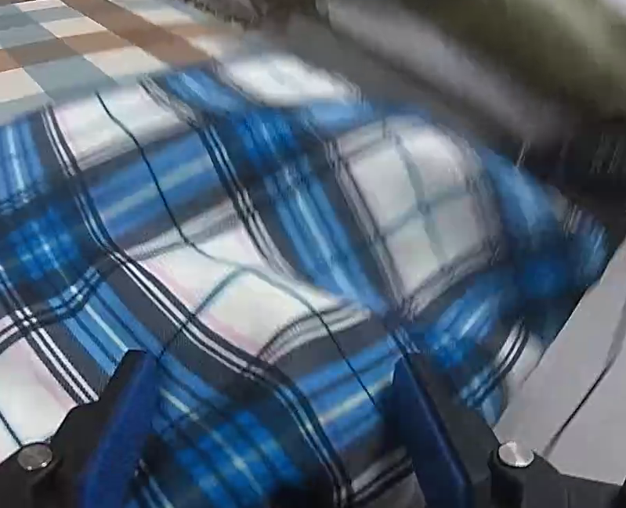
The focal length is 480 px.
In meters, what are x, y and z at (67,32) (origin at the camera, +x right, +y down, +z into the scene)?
(-0.201, -0.185, 0.336)

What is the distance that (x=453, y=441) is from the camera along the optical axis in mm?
82

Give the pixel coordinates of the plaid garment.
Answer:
(150, 243)

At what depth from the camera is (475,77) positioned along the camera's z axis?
37.9 cm

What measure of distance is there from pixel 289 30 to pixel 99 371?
0.422m

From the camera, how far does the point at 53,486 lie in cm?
6.4

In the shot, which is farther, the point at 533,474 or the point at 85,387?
the point at 85,387

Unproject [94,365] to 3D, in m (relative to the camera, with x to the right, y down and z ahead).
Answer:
(-0.058, 0.031, 0.119)

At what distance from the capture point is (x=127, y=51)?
32.3cm

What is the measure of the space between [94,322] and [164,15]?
1.280 ft

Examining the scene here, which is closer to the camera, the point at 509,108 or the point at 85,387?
the point at 85,387

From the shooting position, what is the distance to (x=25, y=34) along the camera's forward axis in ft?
1.039

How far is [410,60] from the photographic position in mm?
413

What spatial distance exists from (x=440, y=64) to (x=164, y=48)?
0.234 meters

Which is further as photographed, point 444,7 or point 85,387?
point 444,7

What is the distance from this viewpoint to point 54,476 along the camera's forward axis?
0.065m

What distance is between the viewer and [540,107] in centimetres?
35.2

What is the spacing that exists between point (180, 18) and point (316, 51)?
5.28 inches
